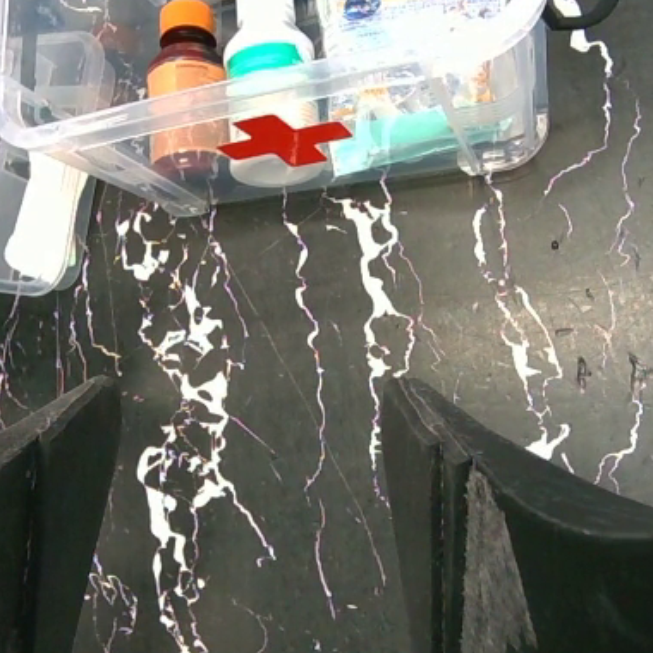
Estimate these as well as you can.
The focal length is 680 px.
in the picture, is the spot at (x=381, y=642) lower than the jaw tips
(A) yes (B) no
(A)

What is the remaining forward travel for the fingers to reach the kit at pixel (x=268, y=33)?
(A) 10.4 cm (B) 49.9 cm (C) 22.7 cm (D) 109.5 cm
(C)

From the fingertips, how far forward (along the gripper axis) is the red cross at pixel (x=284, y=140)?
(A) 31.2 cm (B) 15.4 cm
(B)

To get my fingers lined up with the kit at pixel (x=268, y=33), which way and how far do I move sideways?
Right 0.4 cm.

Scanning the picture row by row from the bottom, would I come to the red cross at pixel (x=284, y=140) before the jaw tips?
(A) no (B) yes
(A)

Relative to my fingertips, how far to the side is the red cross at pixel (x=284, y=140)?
Right 1.0 cm.

